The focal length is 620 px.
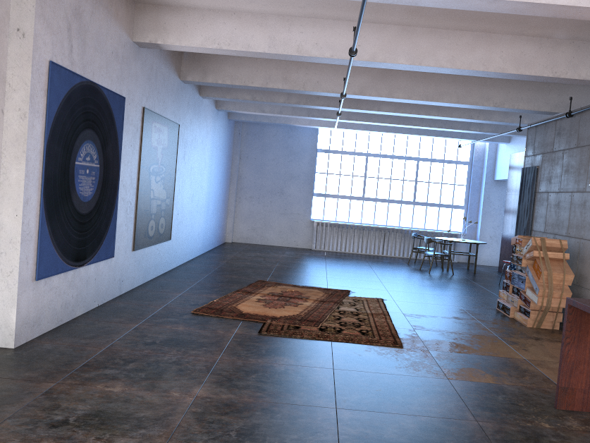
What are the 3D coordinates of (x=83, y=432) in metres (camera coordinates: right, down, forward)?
(-1.36, 1.36, 4.04)

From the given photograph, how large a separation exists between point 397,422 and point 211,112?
11.0 m

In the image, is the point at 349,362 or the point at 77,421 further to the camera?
the point at 349,362

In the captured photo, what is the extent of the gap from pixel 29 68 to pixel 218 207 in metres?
11.0

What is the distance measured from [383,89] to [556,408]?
7074 millimetres

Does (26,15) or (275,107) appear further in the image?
(275,107)

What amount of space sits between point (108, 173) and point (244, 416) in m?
4.40

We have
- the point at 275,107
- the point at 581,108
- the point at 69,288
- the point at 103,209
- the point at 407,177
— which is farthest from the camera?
the point at 407,177

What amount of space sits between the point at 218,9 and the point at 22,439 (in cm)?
612

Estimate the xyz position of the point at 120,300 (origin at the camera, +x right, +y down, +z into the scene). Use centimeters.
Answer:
(-233, 106, 843)

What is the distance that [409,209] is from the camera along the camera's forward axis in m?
18.6

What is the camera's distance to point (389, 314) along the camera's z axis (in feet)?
29.7

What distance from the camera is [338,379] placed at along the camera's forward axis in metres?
5.62

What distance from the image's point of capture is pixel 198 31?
838cm

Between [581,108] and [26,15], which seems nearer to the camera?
[26,15]

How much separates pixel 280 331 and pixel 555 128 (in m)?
6.39

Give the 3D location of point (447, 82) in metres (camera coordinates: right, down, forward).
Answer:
(2.72, -2.48, 11.06)

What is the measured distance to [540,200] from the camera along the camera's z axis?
11.0m

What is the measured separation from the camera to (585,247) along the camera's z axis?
899 cm

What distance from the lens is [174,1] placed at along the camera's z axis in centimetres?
815

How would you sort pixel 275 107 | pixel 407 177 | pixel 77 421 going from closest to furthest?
pixel 77 421 → pixel 275 107 → pixel 407 177

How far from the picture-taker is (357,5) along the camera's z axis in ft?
24.9

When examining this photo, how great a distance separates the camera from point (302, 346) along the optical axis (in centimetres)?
676
